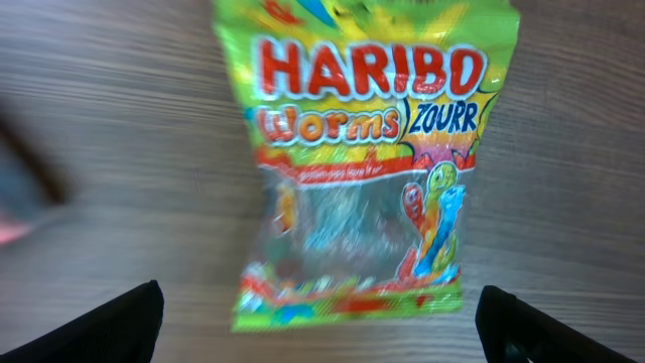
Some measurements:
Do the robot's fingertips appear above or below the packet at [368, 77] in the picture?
The robot's fingertips appear below the packet at [368, 77] in the picture.
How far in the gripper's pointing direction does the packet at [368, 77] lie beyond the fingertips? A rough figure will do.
The packet at [368, 77]: 8 cm.
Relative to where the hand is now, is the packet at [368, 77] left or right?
That's right.
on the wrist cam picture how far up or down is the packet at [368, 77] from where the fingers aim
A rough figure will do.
5 cm up.
